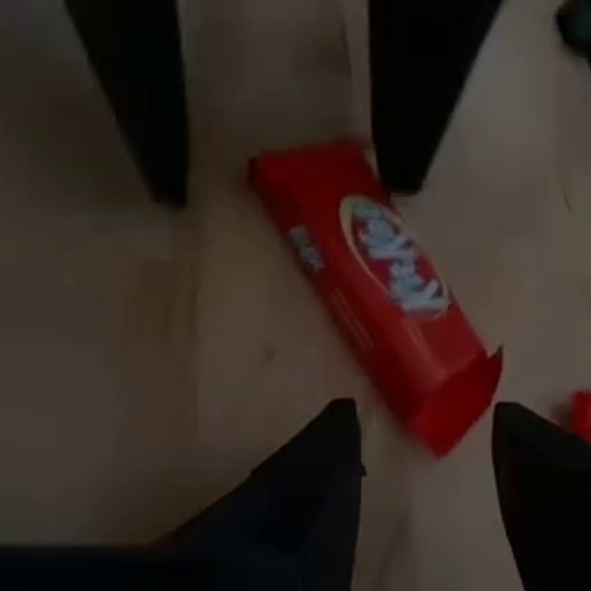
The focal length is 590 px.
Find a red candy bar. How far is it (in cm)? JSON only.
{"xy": [434, 371], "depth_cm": 12.9}
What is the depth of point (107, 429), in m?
0.098
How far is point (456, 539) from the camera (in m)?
0.128
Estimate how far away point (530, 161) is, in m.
0.207
